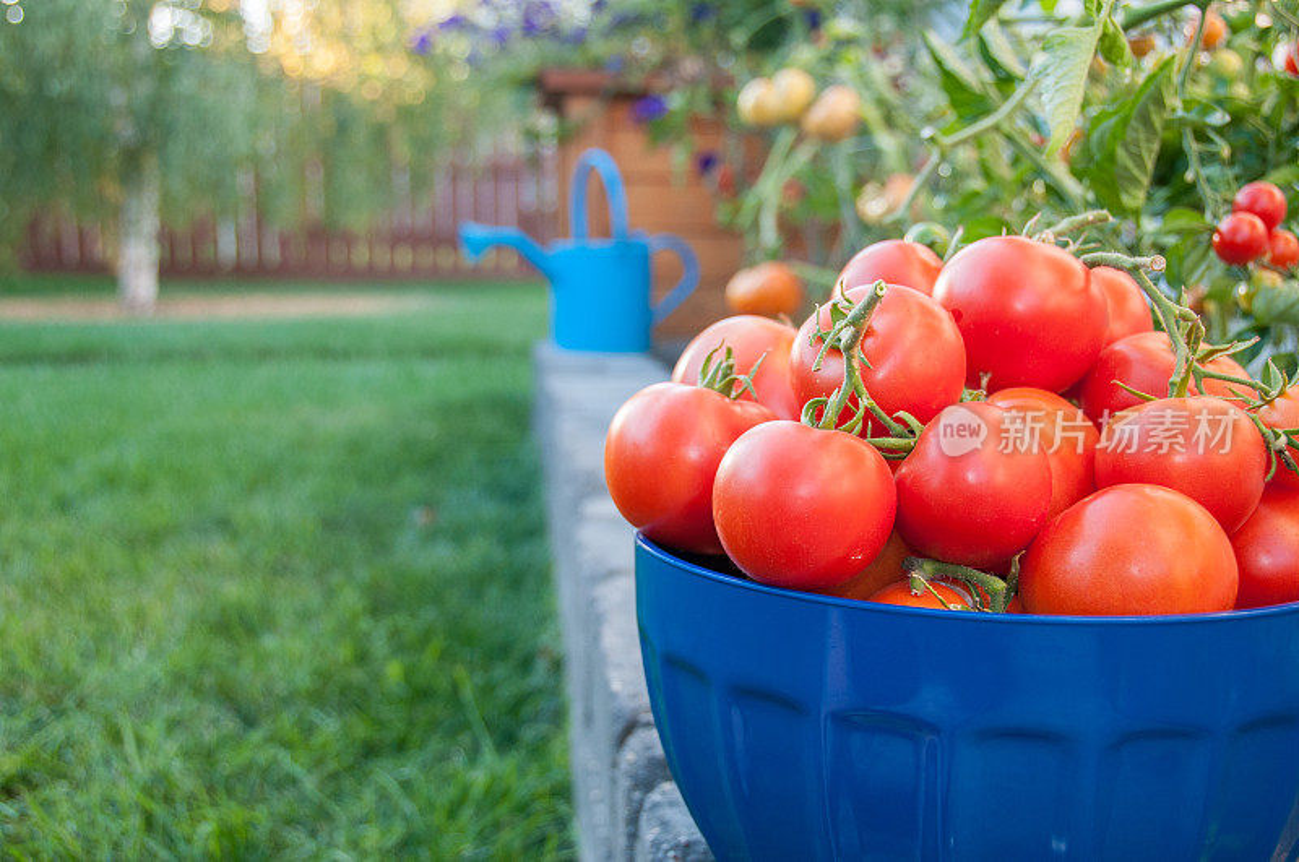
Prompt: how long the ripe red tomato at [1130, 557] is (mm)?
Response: 68 mm.

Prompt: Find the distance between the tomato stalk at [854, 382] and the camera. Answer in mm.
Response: 583 mm.

